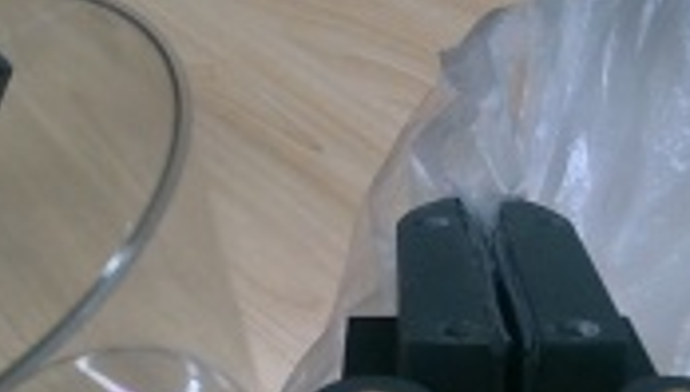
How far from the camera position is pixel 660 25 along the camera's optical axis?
119 mm

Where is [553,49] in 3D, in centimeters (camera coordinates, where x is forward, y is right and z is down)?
(11.9, 2.9, -2.0)

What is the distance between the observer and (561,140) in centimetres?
11.2

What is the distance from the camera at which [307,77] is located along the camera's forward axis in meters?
0.461

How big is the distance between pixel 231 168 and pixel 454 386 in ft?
1.138

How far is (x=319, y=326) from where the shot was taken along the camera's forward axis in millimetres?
339

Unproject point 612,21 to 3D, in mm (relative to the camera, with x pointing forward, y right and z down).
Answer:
(120, 38, -25)

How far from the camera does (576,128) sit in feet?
0.370

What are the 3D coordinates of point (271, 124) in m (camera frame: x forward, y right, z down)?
(0.436, -0.036, -0.035)

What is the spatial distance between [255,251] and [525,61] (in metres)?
0.267

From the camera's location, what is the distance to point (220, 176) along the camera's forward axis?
16.30 inches

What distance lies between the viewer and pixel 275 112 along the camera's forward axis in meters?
0.443

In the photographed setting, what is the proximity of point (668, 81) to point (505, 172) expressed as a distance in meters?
0.026

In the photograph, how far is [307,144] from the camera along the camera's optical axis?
1.378 ft

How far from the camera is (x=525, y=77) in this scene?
117 mm
